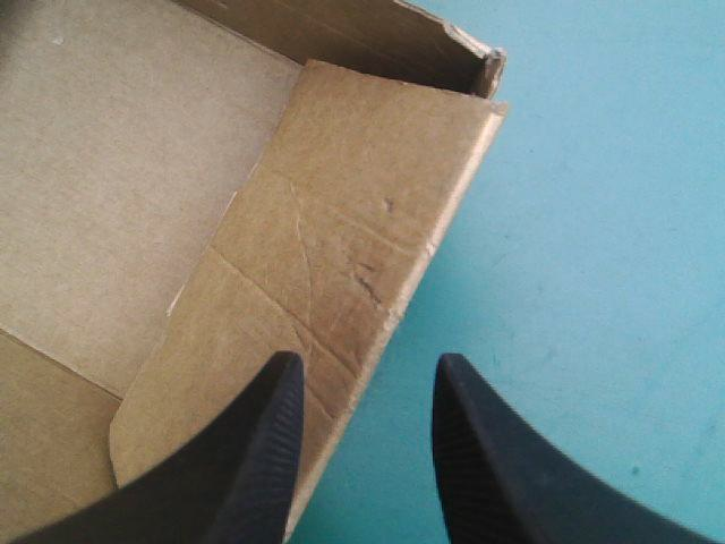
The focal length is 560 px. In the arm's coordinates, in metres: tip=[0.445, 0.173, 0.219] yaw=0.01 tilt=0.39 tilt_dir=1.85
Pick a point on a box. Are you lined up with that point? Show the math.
Box: at (235, 176)
Where the gripper would land: (372, 379)
Error right in the picture ≈ -0.072 m
Error up in the picture ≈ 0.065 m
Picture right, in the arm's axes = (cos(yaw), sin(yaw)) = (cos(0.01), sin(0.01)) = (1.000, 0.010)
Picture up, in the arm's axes = (-sin(yaw), cos(yaw)) = (-0.010, 1.000)
Move = error right × picture right + error up × picture up = -0.072 × (1.000, 0.010) + 0.065 × (-0.010, 1.000) = (-0.073, 0.064) m
Goal = tip + move = (0.445, 0.173) + (-0.073, 0.064) = (0.372, 0.237) m
Length of the move = √((-0.073)² + 0.064²) = 0.097 m
Lined up (within 0.02 m)? 0.097 ≥ 0.02, so no
